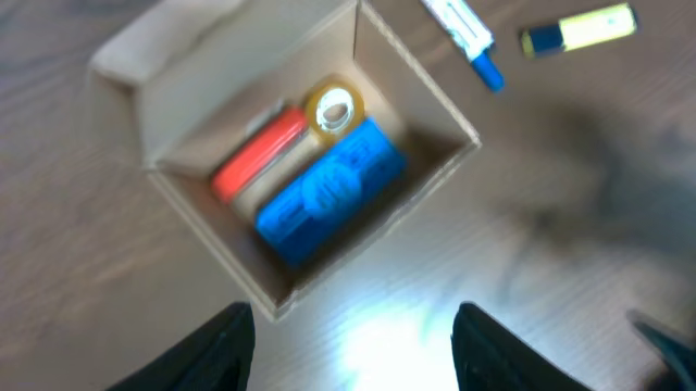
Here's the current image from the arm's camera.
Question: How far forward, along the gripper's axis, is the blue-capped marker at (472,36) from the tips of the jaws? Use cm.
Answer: About 30 centimetres along the axis.

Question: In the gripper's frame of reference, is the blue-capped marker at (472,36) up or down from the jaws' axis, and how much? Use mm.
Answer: You'd move 62 millimetres up.

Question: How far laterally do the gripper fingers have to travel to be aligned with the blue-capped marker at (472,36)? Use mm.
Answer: It's 117 millimetres right.

